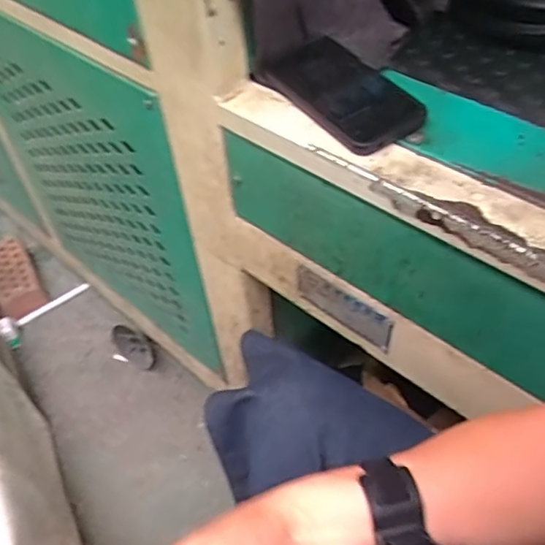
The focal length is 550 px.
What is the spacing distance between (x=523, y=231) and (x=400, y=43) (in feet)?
1.062

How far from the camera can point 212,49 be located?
1.638 ft

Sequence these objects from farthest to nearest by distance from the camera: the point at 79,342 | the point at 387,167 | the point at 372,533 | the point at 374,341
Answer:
1. the point at 79,342
2. the point at 374,341
3. the point at 387,167
4. the point at 372,533

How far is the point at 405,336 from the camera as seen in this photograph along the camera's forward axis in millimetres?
574

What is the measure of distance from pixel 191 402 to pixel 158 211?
2.091 feet

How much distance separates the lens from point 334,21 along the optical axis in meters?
0.544

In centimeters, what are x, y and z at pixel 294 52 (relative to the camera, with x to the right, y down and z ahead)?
(2.1, -21.3, 53.7)

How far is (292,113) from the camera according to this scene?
1.684 ft

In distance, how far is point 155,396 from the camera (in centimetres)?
134.0

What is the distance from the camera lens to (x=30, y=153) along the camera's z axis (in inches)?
41.03

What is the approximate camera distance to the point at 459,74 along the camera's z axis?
636mm

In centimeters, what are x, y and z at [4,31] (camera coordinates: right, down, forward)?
(-36.7, -33.0, 75.9)

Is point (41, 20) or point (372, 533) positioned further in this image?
point (41, 20)

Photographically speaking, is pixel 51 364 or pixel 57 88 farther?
pixel 51 364

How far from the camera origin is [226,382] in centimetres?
110.2

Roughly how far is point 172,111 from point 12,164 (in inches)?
29.31

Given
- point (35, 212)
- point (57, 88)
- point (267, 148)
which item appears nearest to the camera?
point (267, 148)

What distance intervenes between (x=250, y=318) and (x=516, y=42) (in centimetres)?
49.8

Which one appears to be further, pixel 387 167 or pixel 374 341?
pixel 374 341

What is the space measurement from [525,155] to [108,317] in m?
1.176

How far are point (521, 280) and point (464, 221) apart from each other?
2.43 inches

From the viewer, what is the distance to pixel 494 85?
60.0 cm

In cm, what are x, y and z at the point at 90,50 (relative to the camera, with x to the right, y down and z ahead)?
(-20.2, -24.7, 61.6)
